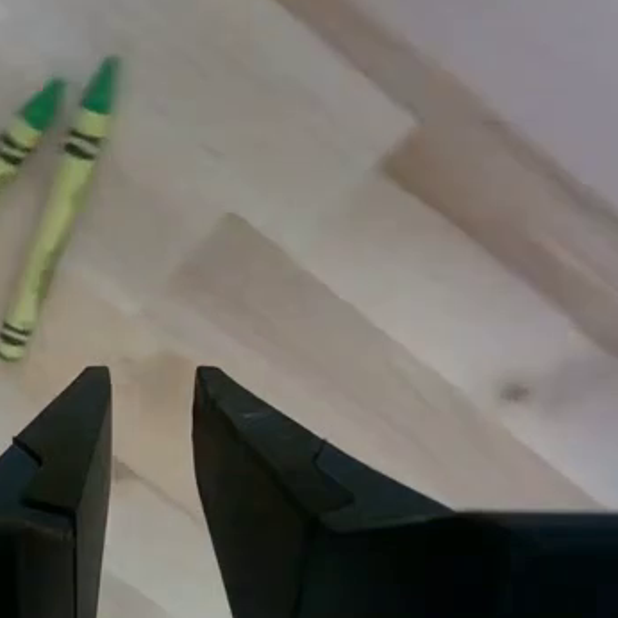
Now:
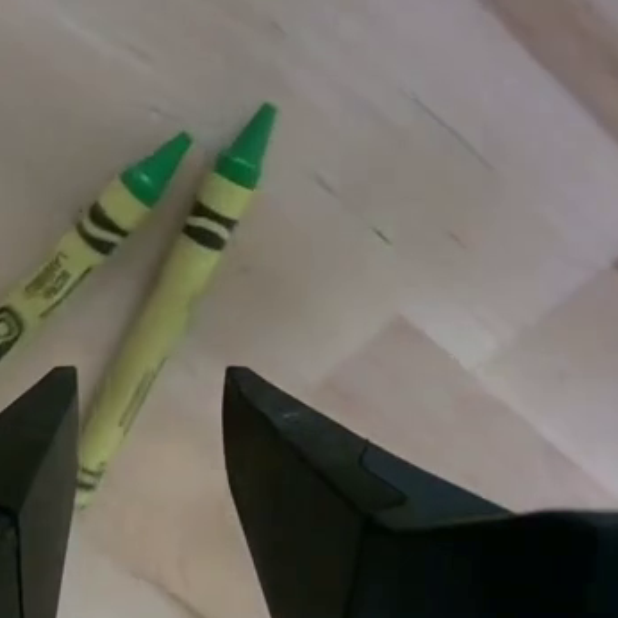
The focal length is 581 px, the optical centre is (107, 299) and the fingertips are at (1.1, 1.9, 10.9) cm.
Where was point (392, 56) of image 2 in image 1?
[197, 18]
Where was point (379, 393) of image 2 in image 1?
[224, 273]
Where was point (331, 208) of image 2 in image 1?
[168, 128]
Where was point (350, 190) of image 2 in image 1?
[180, 113]
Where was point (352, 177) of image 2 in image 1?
[180, 104]
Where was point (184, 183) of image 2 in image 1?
[62, 112]
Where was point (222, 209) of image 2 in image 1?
[89, 131]
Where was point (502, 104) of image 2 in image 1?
[280, 52]
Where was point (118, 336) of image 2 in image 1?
[30, 223]
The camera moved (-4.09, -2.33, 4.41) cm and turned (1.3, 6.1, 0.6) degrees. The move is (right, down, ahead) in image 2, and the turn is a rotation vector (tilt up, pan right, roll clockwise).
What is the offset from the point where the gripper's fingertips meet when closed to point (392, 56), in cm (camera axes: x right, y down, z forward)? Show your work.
In image 1: (197, 18)
Lens distortion: small
Corrected for the turn = (197, 18) rotated by (-1.3, -6.1, -0.6) degrees = (131, 36)
Shift in x = 131 - 392 = -261 px
Pixels from centre = 131 - 107 = 24 px
Depth = (focal length * move right - pixels from centre * move ahead) / shift = (581 * (-4.09) - 24 * 4.41) / (-261) = (-2376.29 - 105.84) / (-261) = -2482.13 / (-261) = 9.5 cm
Right of the camera = (x - centre x) * depth / focal length = (392 - 107) * 9.5 / 581 = 4.7 cm
Down from the camera = (y - centre y) * depth / focal length = (56 - 299) * 9.5 / 581 = -4.0 cm
Offset = (right, down, depth) - fingertips = (4.7, -4.0, 9.5) - (1.1, 1.9, 10.9) = (3.6, -5.9, -1.4) cm
Between the fingers? no
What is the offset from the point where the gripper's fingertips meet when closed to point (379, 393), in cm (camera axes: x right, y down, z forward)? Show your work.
In image 1: (224, 273)
Lens distortion: small
Corrected for the turn = (224, 273) rotated by (-1.3, -6.1, -0.6) degrees = (160, 286)
Shift in x = 160 - 379 = -219 px
Pixels from centre = 160 - 107 = 53 px
Depth = (focal length * move right - pixels from centre * move ahead) / shift = (581 * (-4.09) - 53 * 4.41) / (-219) = (-2376.29 - 233.73) / (-219) = -2610.02 / (-219) = 11.9 cm
Right of the camera = (x - centre x) * depth / focal length = (379 - 107) * 11.9 / 581 = 5.6 cm
Down from the camera = (y - centre y) * depth / focal length = (393 - 299) * 11.9 / 581 = 1.9 cm
Offset = (right, down, depth) - fingertips = (5.6, 1.9, 11.9) - (1.1, 1.9, 10.9) = (4.5, 0.0, 1.0) cm
Between the fingers? maybe
